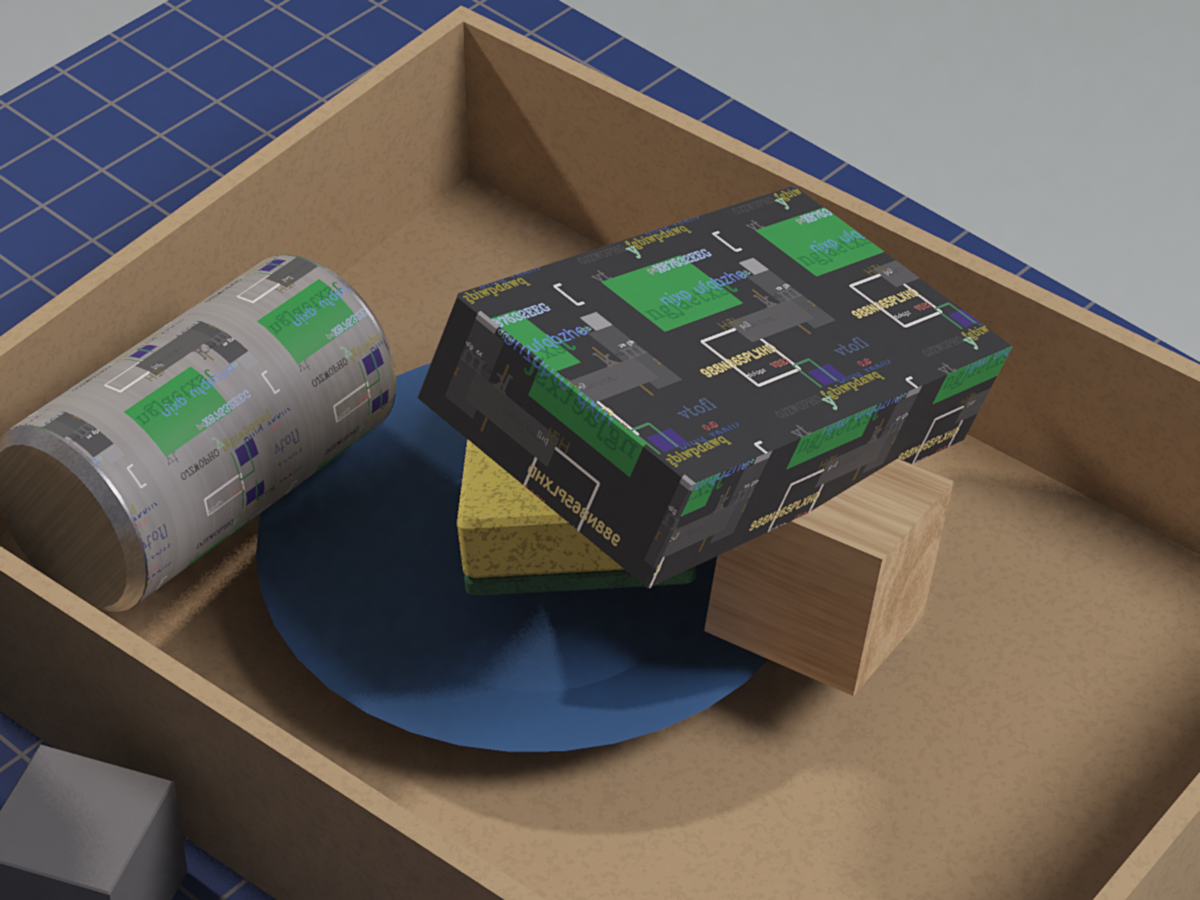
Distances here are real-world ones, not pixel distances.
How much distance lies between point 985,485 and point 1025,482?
0.014m

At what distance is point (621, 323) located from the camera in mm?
870

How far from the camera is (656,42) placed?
257.3cm

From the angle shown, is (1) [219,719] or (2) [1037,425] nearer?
(1) [219,719]

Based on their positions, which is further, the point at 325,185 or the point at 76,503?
the point at 325,185

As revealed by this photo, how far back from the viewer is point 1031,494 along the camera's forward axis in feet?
3.325

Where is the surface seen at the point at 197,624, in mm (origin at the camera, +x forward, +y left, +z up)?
(970, 130, -57)

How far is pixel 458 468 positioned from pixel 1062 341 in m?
0.206

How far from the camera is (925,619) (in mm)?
972

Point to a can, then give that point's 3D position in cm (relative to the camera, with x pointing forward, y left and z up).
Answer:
(195, 431), at (91.2, 12.3, 0.6)

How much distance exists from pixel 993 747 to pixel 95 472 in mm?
289

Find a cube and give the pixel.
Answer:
[836, 578]

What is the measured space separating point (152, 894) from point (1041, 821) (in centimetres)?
26.9

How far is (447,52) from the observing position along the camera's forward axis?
42.68 inches

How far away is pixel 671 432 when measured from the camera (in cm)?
83.2

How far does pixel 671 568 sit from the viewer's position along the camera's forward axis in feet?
2.754

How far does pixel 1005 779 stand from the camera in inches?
36.42

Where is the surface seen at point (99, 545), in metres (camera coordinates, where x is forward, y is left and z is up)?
(0.905, 0.151, -0.029)

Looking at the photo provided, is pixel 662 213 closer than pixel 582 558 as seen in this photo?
No
